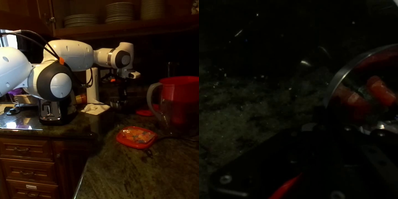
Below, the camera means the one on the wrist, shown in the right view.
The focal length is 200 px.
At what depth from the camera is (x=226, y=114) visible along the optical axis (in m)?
0.23

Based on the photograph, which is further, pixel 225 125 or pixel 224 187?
pixel 225 125

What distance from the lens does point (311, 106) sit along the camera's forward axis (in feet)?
0.81

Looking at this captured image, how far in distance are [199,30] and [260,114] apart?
0.11 metres

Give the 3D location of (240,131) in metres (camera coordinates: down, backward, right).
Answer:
(0.039, -0.241, -0.070)

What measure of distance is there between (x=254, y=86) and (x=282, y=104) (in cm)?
3.8

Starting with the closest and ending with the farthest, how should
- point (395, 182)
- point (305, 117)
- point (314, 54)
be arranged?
point (395, 182)
point (314, 54)
point (305, 117)

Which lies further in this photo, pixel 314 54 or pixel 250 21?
pixel 314 54

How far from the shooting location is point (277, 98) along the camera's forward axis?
9.32 inches

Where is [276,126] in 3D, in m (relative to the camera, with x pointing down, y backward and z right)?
(0.033, -0.247, -0.027)

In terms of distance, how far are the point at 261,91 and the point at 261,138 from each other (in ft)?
0.20

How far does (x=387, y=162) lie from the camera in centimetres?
9.2

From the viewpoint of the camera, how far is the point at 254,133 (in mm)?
244

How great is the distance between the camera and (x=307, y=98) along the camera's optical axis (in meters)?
0.24

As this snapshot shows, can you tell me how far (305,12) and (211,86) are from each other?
12.9 cm

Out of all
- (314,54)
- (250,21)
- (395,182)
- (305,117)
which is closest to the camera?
(395,182)

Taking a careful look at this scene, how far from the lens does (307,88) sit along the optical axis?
239 millimetres

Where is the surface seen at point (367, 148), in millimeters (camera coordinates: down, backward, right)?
(24, -102, 34)

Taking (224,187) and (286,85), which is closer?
(224,187)

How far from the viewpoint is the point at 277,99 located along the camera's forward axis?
237mm

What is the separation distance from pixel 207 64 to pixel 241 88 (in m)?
0.04

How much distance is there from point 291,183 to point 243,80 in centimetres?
15.9

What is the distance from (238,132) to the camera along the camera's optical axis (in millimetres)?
240
